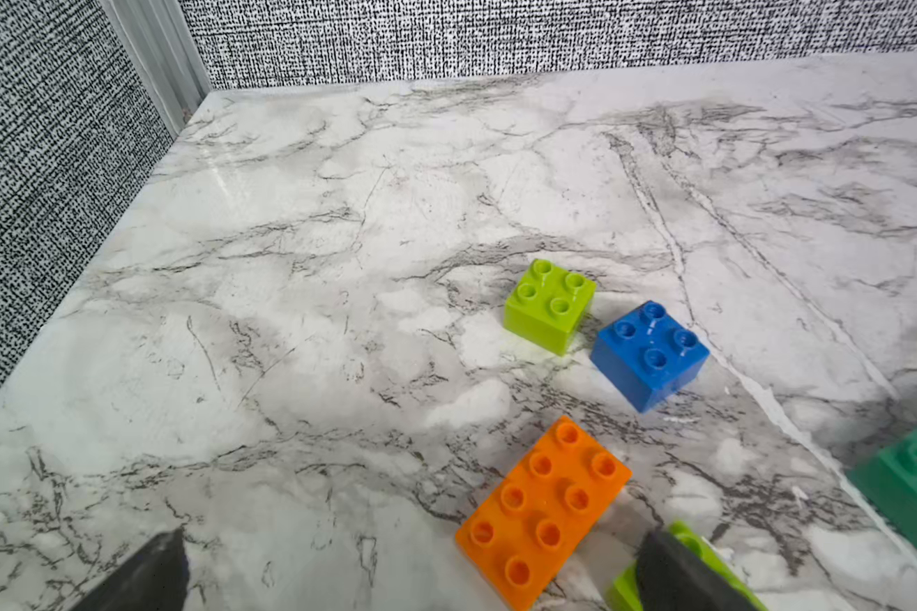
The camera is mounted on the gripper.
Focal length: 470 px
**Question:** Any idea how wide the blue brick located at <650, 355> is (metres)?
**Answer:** The true width of the blue brick located at <650, 355> is 0.034 metres.

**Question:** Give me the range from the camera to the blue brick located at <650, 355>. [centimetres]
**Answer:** Along the camera's viewing axis, the blue brick located at <650, 355> is 18.7 centimetres out.

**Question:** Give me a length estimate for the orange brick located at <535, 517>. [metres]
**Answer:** Tip to tip, the orange brick located at <535, 517> measures about 0.062 metres.

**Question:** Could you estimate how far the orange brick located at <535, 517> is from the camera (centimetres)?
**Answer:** The distance between the lens and the orange brick located at <535, 517> is 16.6 centimetres.

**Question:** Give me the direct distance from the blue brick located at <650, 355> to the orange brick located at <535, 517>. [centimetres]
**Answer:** Between the blue brick located at <650, 355> and the orange brick located at <535, 517>, the distance is 7.6 centimetres.

